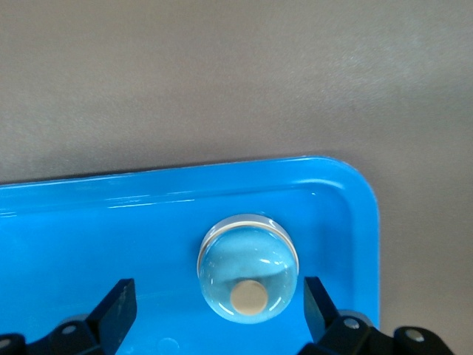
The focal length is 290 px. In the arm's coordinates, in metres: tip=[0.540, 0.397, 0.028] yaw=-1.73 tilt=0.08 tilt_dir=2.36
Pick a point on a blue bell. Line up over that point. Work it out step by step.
Blue bell: at (248, 268)
Spot straight below the gripper: (219, 282)
Error right in the image ~ 0.017 m
Error up in the image ~ 0.013 m
Image right, in the arm's axes = (cos(yaw), sin(yaw)) = (cos(-1.73), sin(-1.73)) = (-0.159, -0.987)
Image up, in the arm's axes = (-sin(yaw), cos(yaw)) = (0.987, -0.159)
Move = error right * image right + error up * image up = 0.017 * (-0.159, -0.987) + 0.013 * (0.987, -0.159) = (0.010, -0.019) m
New position = tip + move = (0.540, 0.397) + (0.010, -0.019) = (0.550, 0.378) m
Length of the move = sqrt(0.010**2 + (-0.019)**2) = 0.021 m
Already lined up (within 0.02 m)? 0.021 >= 0.02, so no
